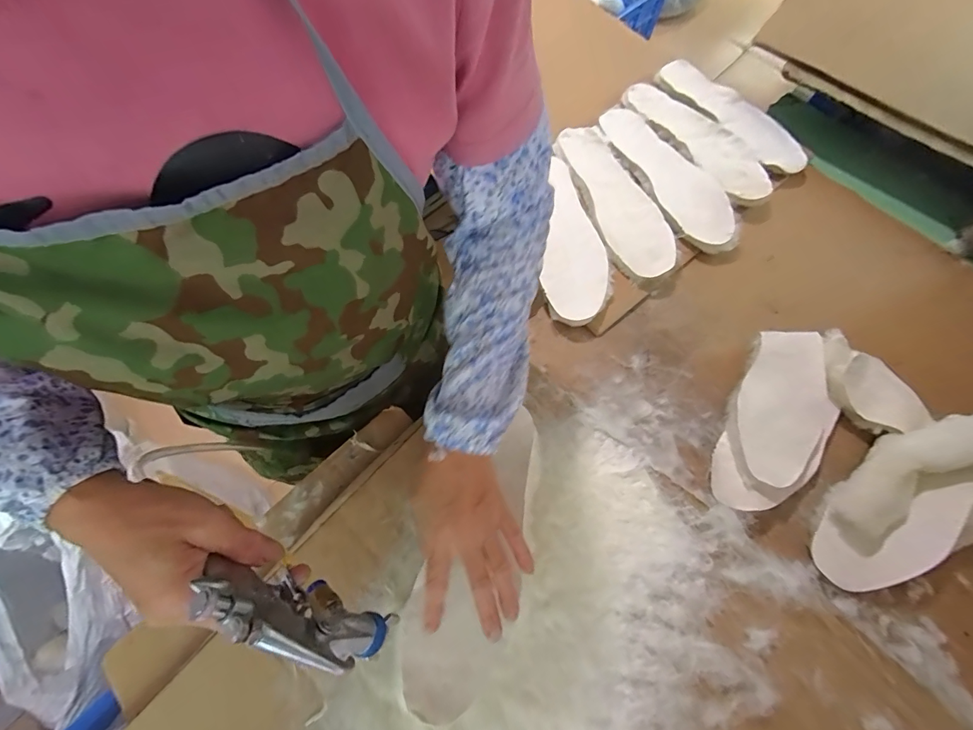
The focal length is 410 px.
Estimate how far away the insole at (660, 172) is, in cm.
61.4
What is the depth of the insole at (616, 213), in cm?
59.2
